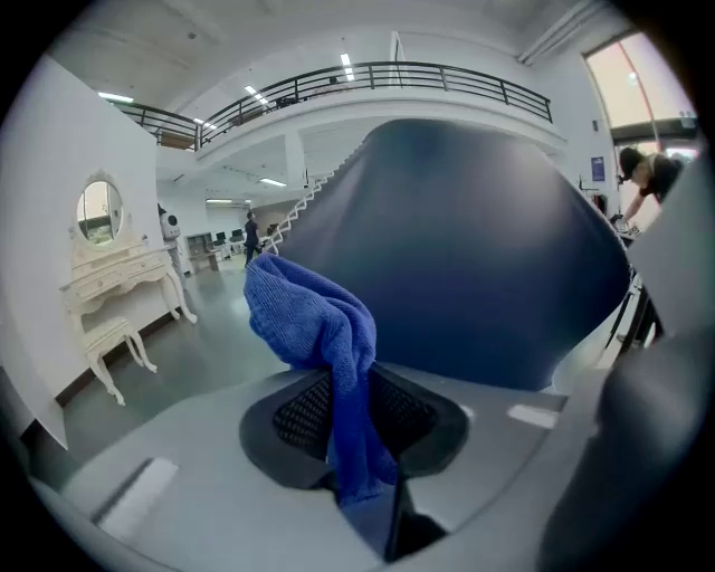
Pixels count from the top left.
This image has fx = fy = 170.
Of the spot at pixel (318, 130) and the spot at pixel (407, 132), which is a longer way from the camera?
The spot at pixel (318, 130)
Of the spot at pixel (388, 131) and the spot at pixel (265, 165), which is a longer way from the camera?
The spot at pixel (265, 165)
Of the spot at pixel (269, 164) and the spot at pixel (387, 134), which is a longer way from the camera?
The spot at pixel (269, 164)
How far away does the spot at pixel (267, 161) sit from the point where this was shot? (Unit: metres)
Roughly 3.47 m
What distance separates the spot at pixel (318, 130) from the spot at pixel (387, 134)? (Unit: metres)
Roughly 3.25 m
